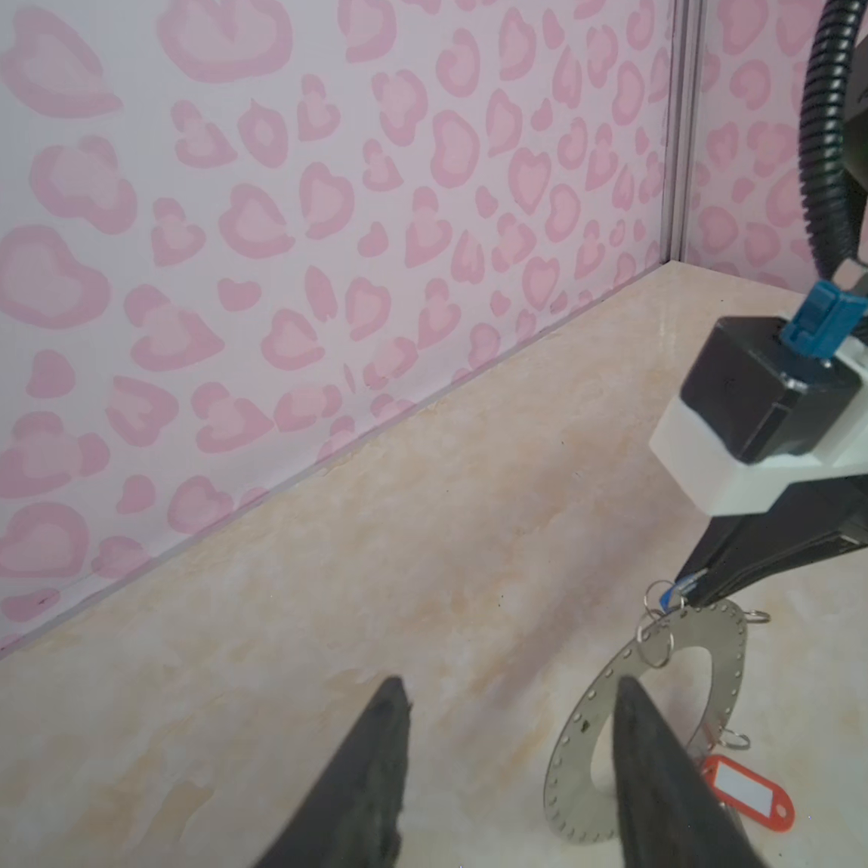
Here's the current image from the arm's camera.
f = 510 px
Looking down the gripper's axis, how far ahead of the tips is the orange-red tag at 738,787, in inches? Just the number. 4.3
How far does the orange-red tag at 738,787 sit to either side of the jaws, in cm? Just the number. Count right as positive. +13.8
